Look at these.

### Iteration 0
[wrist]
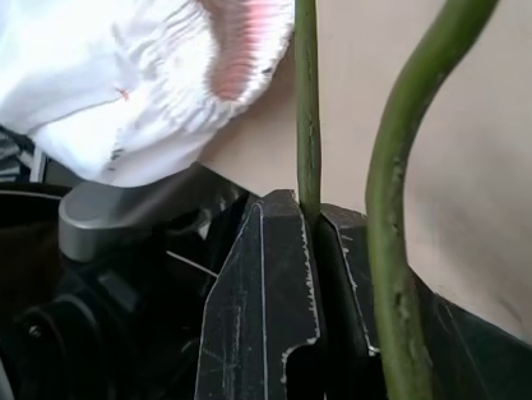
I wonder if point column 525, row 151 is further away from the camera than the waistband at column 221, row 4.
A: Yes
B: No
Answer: B: No
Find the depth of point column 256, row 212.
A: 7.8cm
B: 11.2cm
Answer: A: 7.8cm
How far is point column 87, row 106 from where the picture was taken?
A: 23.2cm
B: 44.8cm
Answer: A: 23.2cm
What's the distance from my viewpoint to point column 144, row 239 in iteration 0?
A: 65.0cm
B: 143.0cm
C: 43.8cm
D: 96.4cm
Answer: C: 43.8cm
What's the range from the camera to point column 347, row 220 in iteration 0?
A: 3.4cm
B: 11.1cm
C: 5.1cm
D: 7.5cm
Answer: D: 7.5cm

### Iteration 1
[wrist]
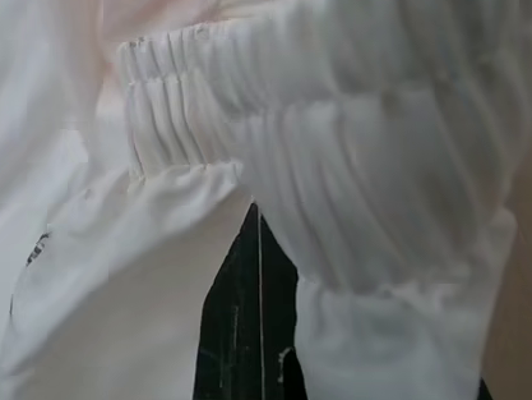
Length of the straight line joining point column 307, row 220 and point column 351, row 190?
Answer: 0.8cm
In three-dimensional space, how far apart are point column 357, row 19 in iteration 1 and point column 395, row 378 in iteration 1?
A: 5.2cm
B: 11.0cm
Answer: A: 5.2cm
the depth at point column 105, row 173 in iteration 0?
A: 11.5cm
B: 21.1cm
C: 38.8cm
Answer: B: 21.1cm
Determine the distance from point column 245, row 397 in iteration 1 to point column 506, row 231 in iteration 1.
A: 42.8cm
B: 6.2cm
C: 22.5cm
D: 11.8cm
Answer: B: 6.2cm
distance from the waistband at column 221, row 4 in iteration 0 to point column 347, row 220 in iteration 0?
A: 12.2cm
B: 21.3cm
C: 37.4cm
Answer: A: 12.2cm
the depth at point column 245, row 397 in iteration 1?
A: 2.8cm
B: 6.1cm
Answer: B: 6.1cm
